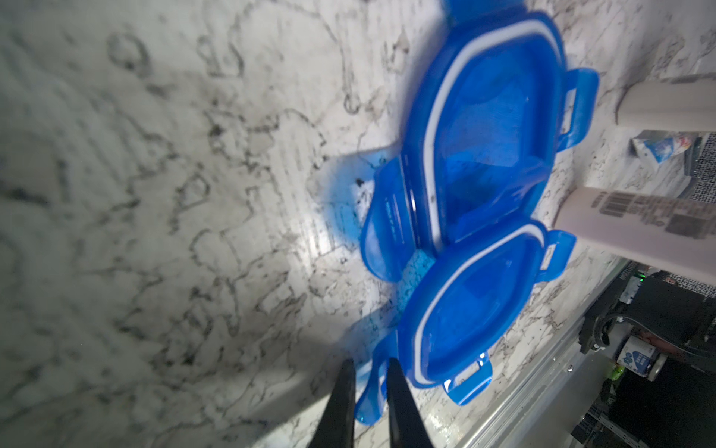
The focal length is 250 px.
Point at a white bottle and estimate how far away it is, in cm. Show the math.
Location: (657, 230)
Endpoints: (634, 260), (650, 195)
Apparent size = sqrt((650 - 634)^2 + (260 - 195)^2) = 67 px
True size: about 3.3 cm
Distance = focal length * true size / apparent size = 250 * 3.3 / 67 = 12.3 cm
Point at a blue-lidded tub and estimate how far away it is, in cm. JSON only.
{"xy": [456, 196], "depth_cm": 8.5}
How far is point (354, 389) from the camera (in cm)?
8.3
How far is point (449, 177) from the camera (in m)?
0.083
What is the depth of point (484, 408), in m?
0.197
